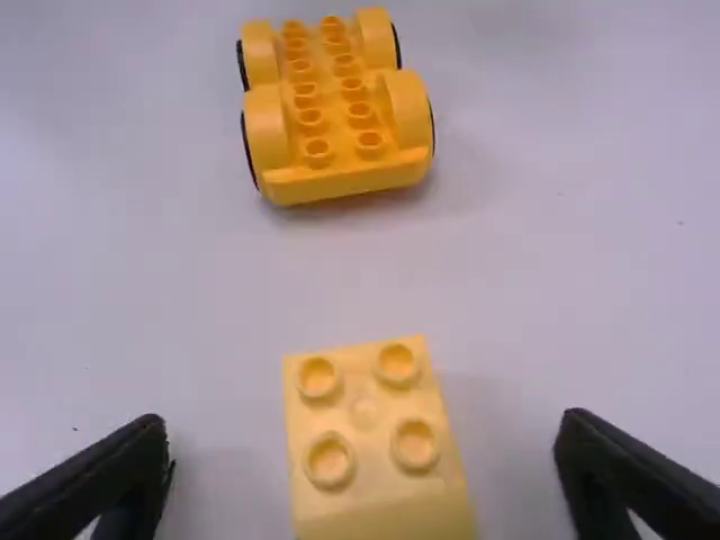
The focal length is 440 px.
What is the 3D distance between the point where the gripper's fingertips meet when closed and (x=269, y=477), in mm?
26

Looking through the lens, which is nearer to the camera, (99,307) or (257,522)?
(257,522)

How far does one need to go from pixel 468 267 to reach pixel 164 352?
91 mm

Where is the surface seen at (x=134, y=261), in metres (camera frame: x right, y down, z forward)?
(-0.073, -0.004, 0.141)

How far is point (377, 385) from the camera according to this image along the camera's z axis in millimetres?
92

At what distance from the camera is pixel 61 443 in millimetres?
108

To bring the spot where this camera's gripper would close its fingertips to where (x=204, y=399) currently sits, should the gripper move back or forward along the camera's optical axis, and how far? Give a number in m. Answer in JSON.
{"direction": "forward", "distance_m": 0.018}

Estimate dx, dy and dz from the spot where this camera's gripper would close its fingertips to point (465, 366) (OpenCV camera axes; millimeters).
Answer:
(26, -11, 20)

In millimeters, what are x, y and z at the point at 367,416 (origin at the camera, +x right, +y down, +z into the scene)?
(1, 28, 88)

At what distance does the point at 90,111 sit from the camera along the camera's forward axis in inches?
7.65

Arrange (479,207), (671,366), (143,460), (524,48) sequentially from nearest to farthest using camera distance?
(143,460)
(671,366)
(479,207)
(524,48)

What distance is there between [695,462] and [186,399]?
122mm

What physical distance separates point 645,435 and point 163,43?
265mm

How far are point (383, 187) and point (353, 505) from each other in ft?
0.30

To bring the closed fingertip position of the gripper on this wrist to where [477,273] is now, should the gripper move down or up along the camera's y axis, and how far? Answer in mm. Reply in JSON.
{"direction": "up", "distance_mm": 35}

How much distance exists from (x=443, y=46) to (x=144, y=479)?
215 mm

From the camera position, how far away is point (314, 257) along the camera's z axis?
139 mm

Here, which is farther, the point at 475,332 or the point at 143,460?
the point at 475,332

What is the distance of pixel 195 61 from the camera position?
0.22m

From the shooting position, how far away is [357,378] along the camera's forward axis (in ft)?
0.30

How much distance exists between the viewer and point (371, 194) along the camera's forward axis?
15.5 cm

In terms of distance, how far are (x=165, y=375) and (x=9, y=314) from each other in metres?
0.06

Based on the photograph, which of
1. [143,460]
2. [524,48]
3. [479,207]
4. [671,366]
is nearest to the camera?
[143,460]

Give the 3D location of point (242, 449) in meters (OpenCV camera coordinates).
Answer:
(-0.028, 0.042, 0.105)

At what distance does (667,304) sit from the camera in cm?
12.3

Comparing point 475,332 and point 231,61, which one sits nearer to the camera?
point 475,332

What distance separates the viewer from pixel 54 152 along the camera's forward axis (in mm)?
178
